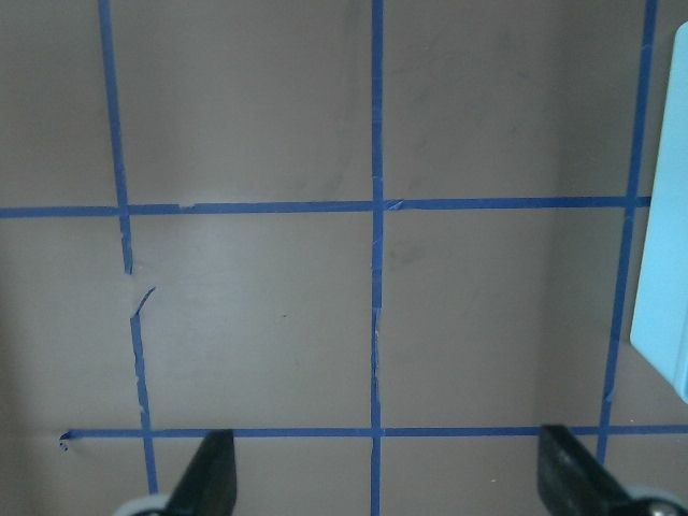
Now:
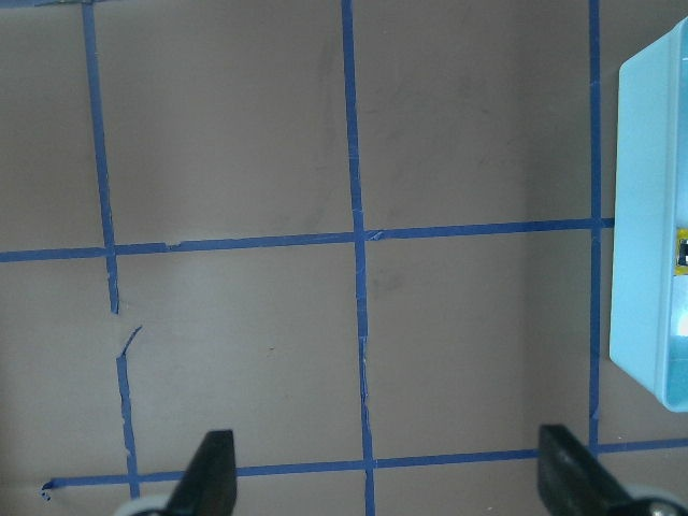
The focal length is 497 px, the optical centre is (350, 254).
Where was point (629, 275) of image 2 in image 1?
[661, 260]
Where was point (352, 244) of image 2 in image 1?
[370, 213]
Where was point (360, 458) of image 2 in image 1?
[368, 426]
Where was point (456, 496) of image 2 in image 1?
[462, 466]
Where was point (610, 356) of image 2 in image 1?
[630, 340]
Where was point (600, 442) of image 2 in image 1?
[611, 423]
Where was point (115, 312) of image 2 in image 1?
[129, 272]
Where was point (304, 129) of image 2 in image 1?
[325, 89]
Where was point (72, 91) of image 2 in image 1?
[82, 41]
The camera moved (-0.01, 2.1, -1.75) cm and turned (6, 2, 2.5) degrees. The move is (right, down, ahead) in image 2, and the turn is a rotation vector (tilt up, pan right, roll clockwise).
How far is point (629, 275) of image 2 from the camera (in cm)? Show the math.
In image 1: (661, 260)
Lens distortion: small
Corrected for the turn = (661, 260) rotated by (-6, -2, -2.5) degrees = (640, 299)
Parallax in y = 299 − 275 = 24 px
Pixels from centre = 299 − 254 = 45 px
Depth = (focal length × move down − pixels from centre × move ahead) ÷ parallax = (497 × 2.1 − 45 × (-1.75)) ÷ 24 = (1043.7 − (-78.75)) ÷ 24 = 1122.45 ÷ 24 = 46.8 cm
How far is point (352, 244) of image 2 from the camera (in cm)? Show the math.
In image 1: (370, 213)
Lens distortion: small
Corrected for the turn = (370, 213) rotated by (-6, -2, -2.5) degrees = (352, 265)
Parallax in y = 265 − 244 = 21 px
Pixels from centre = 265 − 254 = 11 px
Depth = (focal length × move down − pixels from centre × move ahead) ÷ parallax = (497 × 2.1 − 11 × (-1.75)) ÷ 21 = (1043.7 − (-19.25)) ÷ 21 = 1062.95 ÷ 21 = 50.6 cm
